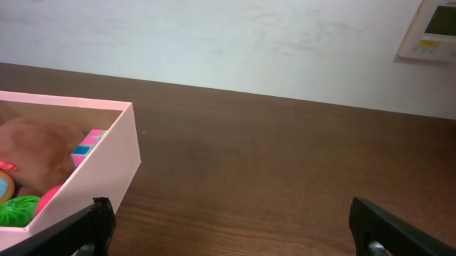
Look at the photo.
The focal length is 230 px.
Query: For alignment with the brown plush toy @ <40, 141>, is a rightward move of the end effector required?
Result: no
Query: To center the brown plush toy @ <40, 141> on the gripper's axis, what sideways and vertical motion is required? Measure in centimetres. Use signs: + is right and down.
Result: -22.4, 5.8
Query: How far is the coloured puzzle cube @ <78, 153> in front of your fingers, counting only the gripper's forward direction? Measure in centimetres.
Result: 17.1
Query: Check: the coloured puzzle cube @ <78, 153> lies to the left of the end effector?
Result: yes
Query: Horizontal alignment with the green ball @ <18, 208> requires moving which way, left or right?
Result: left
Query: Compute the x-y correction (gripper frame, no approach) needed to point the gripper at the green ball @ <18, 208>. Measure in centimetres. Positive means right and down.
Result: -21.6, 10.5
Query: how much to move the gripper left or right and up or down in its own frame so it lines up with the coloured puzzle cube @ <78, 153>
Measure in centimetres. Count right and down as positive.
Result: -18.3, 7.6
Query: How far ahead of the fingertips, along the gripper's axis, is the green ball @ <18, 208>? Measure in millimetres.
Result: 108
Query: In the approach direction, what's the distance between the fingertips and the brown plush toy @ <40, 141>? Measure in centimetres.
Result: 16.9
